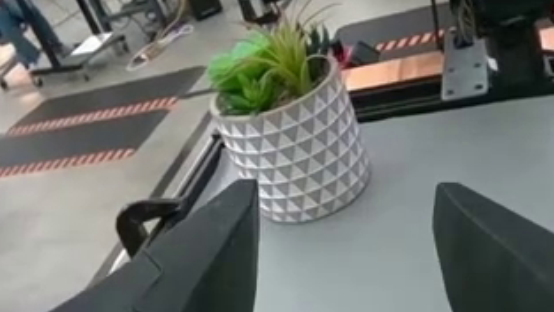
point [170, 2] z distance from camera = 411.0 centimeters.
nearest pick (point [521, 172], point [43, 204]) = Point [521, 172].
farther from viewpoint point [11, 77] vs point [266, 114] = Point [11, 77].
